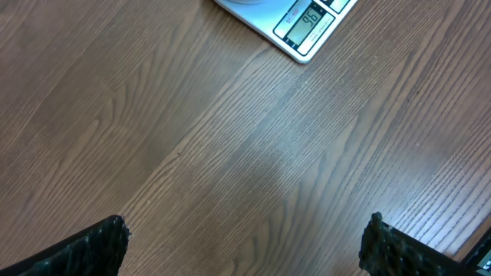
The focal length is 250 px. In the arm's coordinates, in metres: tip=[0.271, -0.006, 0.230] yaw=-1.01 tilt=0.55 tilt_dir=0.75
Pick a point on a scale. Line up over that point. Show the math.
Scale: at (297, 23)
Where the gripper would land: (267, 179)
Offset right in the picture ≈ 0.040 m
Offset up in the picture ≈ 0.207 m
Picture right, in the arm's axes = (cos(yaw), sin(yaw)) = (cos(-1.01), sin(-1.01)) = (0.532, -0.847)
Picture up, in the arm's axes = (-sin(yaw), cos(yaw)) = (0.847, 0.532)
Move = offset right × picture right + offset up × picture up = 0.040 × (0.532, -0.847) + 0.207 × (0.847, 0.532) = (0.197, 0.076) m
Goal = tip + move = (0.271, -0.006) + (0.197, 0.076) = (0.468, 0.070) m
Length of the move = √(0.197² + 0.076²) = 0.211 m
Already lined up (within 0.02 m)? 0.211 ≥ 0.02, so no
